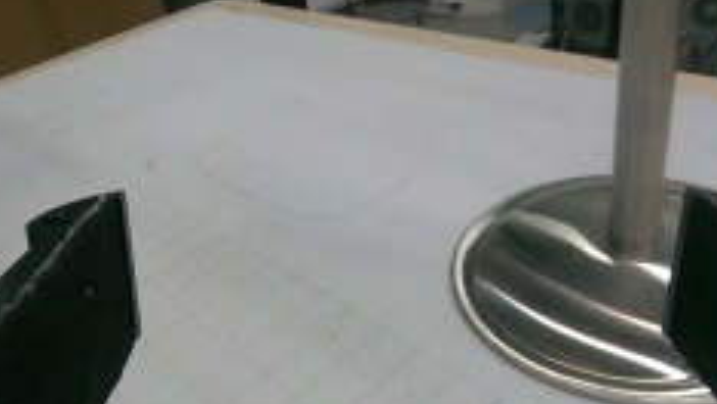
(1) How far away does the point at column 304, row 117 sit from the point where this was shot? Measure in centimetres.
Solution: 47.0 centimetres
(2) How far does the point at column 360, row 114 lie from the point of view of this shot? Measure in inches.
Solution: 18.1 inches
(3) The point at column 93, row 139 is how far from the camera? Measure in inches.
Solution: 19.5 inches
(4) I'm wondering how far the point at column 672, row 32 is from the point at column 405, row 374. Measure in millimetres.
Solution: 153 millimetres
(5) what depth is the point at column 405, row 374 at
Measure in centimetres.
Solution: 25.5 centimetres
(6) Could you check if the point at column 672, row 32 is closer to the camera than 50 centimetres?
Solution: Yes
